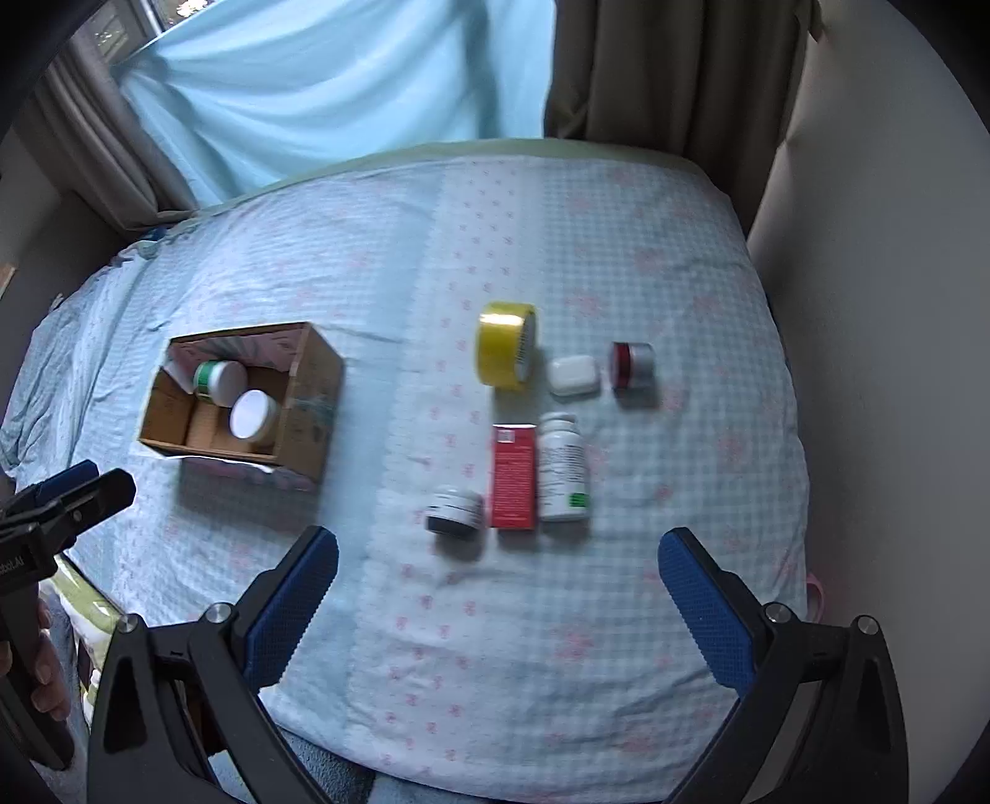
Ignore everything else; how wide is the red box? No need to be exact. Reply in plain English.

It measures about 40 millimeters.

The white pill bottle — how wide is it in reality? No need to be exact. Reply in plain English.

45 millimeters or so.

Of the white lid seen at 255,411 and the yellow tape roll, which sits deeper in the scene? Reply in plain English.

I'd go with the white lid.

Length of the straight line joining the yellow tape roll seen at 507,325 and the white lid seen at 255,411? No need to be exact. Reply in plain English.

I get 334 millimeters.

Please estimate the real-world length of the white pill bottle, taking its longest visible dimension. No need to be exact. Reply in plain English.

I'd guess 108 millimeters.

